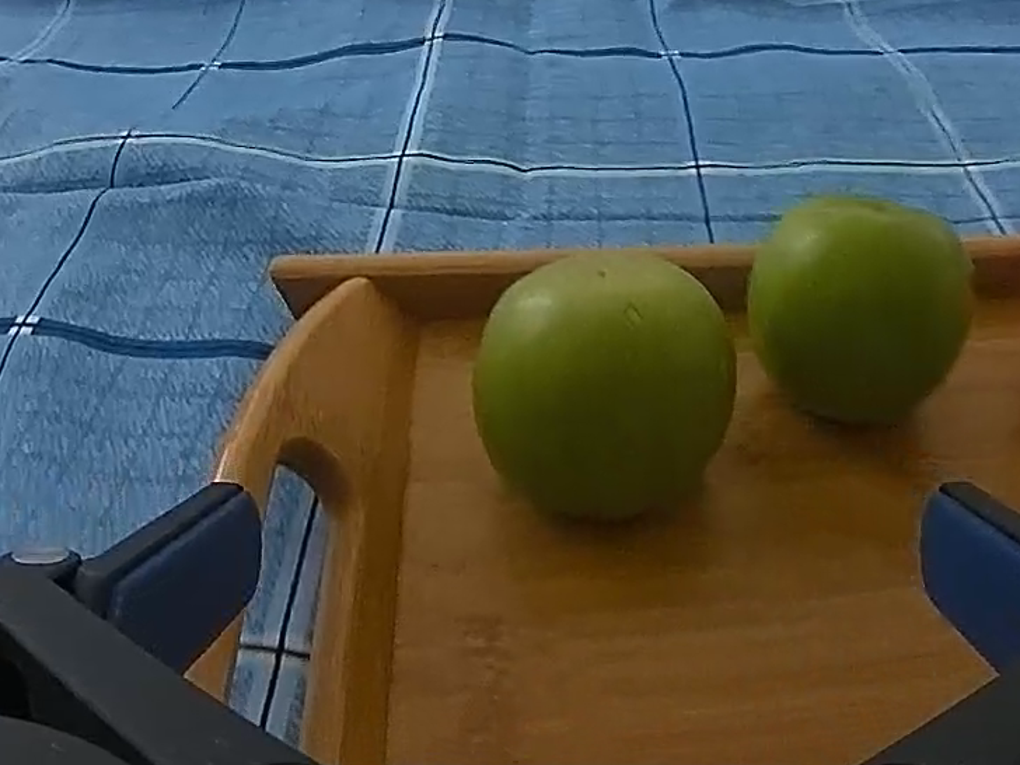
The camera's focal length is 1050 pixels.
- the green apple at 605,356 span across: 5.7 centimeters
- camera depth of the green apple at 605,356: 21.6 centimeters
